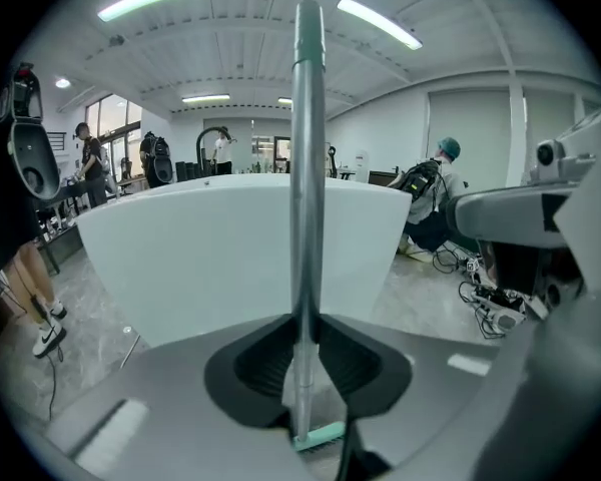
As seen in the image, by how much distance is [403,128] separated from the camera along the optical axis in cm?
231.3

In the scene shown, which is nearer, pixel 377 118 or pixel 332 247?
pixel 332 247

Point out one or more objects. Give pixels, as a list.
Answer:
- handle (309, 187)

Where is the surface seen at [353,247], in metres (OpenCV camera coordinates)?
(0.106, 0.013, 0.294)

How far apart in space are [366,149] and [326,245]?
423.0 cm

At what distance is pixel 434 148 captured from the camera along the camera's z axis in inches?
77.18

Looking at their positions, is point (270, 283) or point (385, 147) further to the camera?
point (385, 147)

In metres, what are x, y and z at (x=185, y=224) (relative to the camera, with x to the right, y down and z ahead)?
(-0.156, -0.022, 0.178)

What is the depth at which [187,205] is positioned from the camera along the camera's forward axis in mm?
171

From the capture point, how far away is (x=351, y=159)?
3.989 meters

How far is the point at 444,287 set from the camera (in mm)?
752

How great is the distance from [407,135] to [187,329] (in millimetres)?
3870

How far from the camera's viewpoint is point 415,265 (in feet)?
3.276

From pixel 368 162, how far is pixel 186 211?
13.771ft

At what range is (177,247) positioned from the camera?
0.184 m

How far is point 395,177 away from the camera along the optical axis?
234.3cm

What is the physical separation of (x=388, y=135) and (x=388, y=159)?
22.03 inches

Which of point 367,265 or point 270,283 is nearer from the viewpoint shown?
point 270,283
